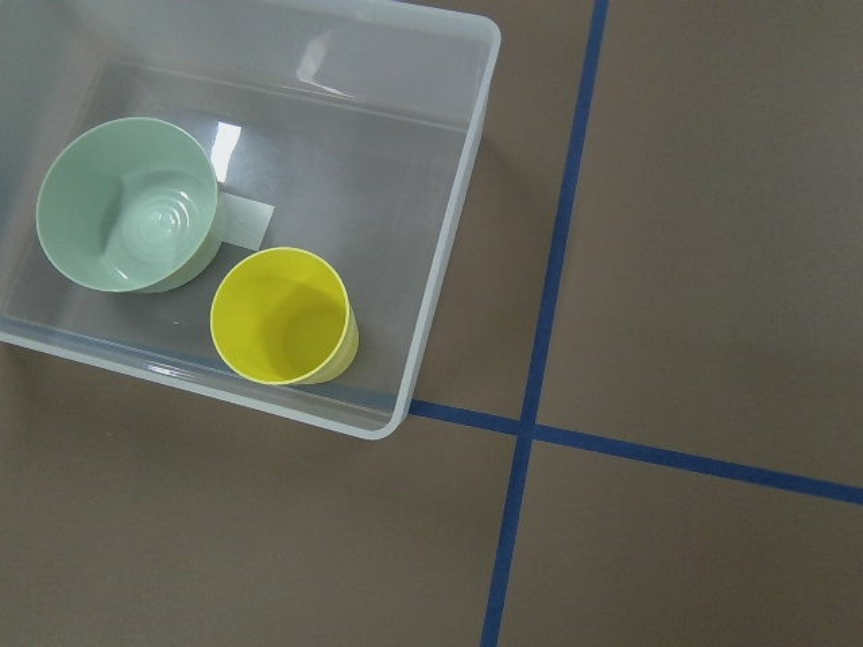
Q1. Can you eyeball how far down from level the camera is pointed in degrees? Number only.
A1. 77

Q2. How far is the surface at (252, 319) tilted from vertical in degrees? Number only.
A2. 8

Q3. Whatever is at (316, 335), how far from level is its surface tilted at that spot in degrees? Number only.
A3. 1

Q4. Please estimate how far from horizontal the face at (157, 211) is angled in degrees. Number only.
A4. 1

